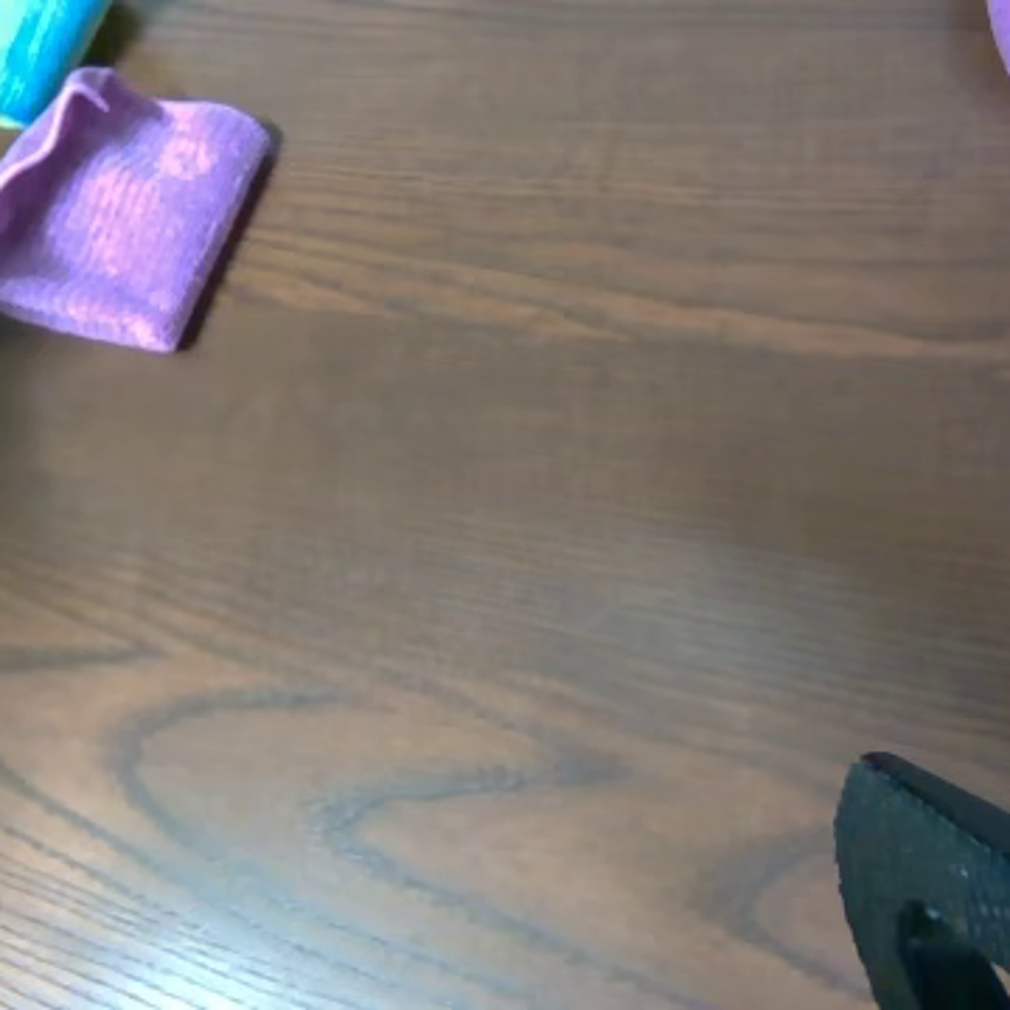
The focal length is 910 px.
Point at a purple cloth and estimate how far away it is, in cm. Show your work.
Location: (88, 248)
Edge pixels: (5, 157), (217, 255)
Size in pixels = sqrt((217 - 5)^2 + (255 - 157)^2) = 234 px
Real size ≈ 11.6 cm
Depth = focal length * real size / size in pixels = 910 * 11.6 / 234 = 45.1 cm
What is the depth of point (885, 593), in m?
0.325
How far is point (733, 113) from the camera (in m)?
0.433
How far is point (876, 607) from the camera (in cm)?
32.4
